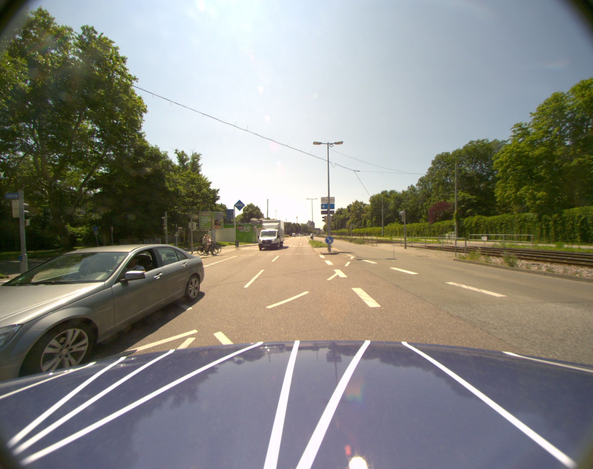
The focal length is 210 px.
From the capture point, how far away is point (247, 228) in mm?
41636

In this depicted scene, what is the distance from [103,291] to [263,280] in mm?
4997

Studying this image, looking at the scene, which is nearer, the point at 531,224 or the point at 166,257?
the point at 166,257

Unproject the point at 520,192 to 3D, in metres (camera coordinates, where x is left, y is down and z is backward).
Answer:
(-21.56, -4.26, -20.15)

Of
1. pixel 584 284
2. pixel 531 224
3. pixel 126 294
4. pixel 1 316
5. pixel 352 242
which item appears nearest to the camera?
pixel 1 316

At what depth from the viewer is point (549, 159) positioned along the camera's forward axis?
20228 mm

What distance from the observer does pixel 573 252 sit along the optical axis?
12921mm

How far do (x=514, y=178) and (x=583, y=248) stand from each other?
9.09 meters

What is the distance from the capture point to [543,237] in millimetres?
18803

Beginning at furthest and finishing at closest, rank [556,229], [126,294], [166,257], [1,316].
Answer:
[556,229] > [166,257] > [126,294] > [1,316]

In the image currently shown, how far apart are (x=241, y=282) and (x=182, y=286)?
291 cm

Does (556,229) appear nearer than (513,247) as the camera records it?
No

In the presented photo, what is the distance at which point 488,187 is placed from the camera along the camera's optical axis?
30367 millimetres

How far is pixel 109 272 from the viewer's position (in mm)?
4078

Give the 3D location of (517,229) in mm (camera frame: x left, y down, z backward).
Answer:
(-22158, -781, -21003)

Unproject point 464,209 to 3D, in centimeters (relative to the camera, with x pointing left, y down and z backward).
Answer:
(-2519, -408, -3148)

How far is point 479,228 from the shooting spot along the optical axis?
999 inches

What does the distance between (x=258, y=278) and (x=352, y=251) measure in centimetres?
1212

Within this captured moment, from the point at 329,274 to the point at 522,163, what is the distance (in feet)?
83.6

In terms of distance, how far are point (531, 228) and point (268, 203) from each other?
45.8 m

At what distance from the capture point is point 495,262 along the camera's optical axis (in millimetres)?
10249

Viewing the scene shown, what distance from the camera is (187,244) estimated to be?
32.5 metres
